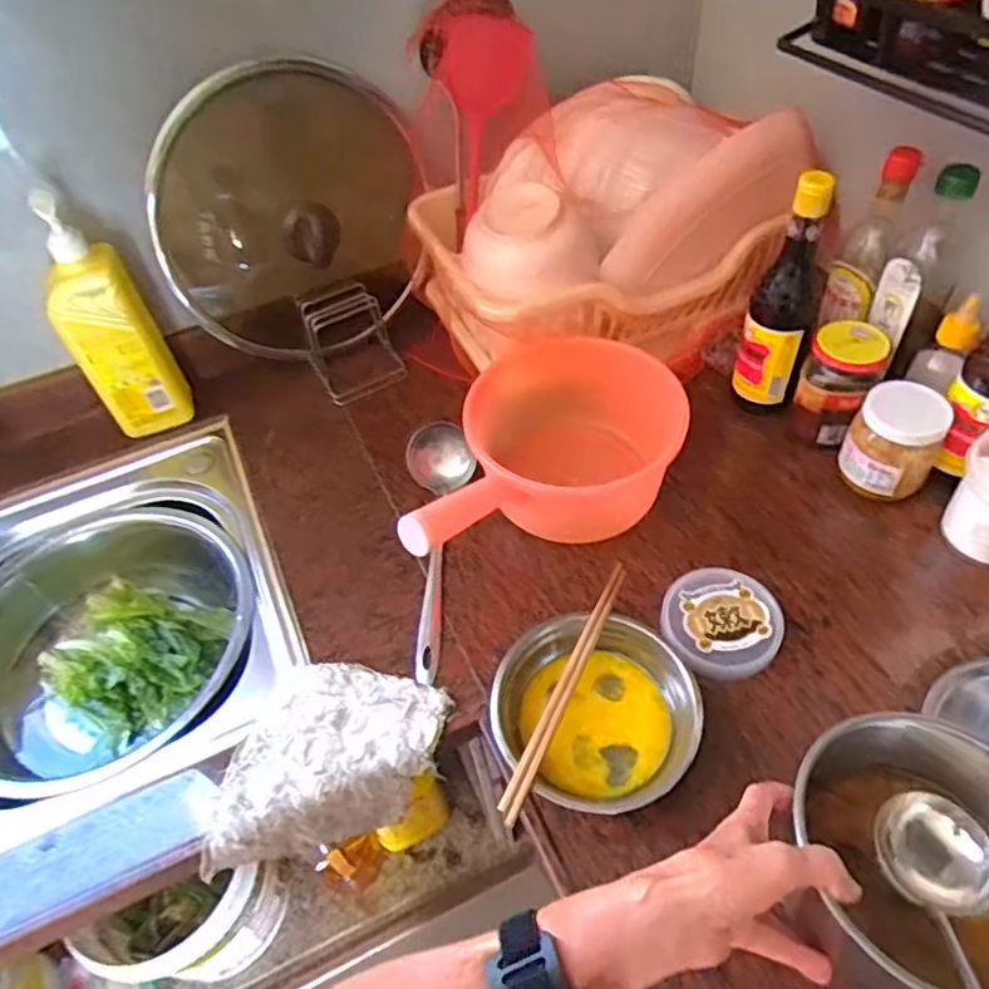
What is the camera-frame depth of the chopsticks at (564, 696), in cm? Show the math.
Opposite edges: (617, 565), (503, 824)
Physical span parallel to the image plane ≈ 22.9 cm
Span in the image = √((617 - 503)² + (824 - 565)²) = 283 px
Focal length ≈ 720 px
Distance from the camera = focal length × physical span / span in the image = 720 × 22.9 / 283 = 58.3 cm
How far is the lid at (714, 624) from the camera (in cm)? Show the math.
Opposite edges: (659, 624), (785, 624)
Physical span parallel to the image plane ≈ 11.3 cm
Span in the image = 785 - 659 = 126 px
Distance from the camera = focal length × physical span / span in the image = 720 × 11.3 / 126 = 64.6 cm
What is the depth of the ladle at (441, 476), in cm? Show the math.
Opposite edges: (424, 425), (434, 684)
Physical span parallel to the image plane ≈ 25.4 cm
Span in the image = √((434 - 424)² + (684 - 425)²) = 259 px
Distance from the camera = focal length × physical span / span in the image = 720 × 25.4 / 259 = 70.6 cm
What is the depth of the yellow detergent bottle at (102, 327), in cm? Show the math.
Opposite edges: (32, 189), (168, 431)
Physical span parallel to the image plane ≈ 29.7 cm
Span in the image = √((168 - 32)² + (431 - 189)²) = 278 px
Distance from the camera = focal length × physical span / span in the image = 720 × 29.7 / 278 = 76.9 cm
